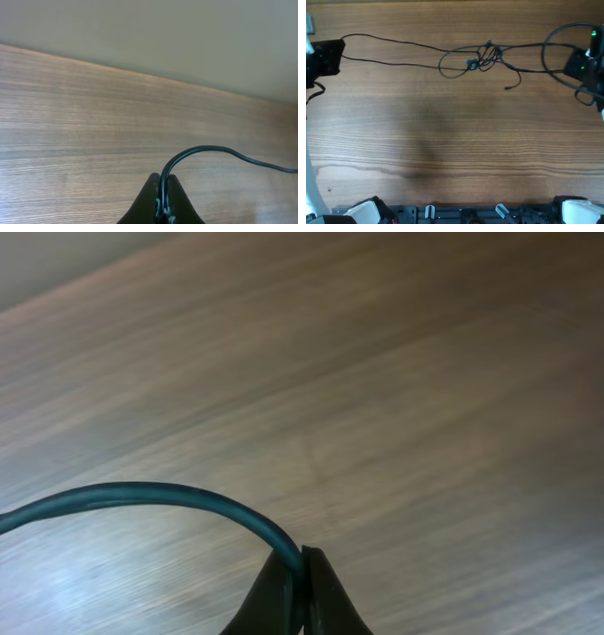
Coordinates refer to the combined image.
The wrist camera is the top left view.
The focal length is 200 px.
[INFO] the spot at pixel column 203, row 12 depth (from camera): 43.7 cm
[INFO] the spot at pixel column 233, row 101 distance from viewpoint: 67.2 cm
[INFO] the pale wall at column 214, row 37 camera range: 50.0 cm
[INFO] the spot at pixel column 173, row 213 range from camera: 5.9 cm
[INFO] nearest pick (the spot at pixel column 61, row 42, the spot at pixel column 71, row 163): the spot at pixel column 71, row 163
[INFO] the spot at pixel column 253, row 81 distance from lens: 66.9 cm
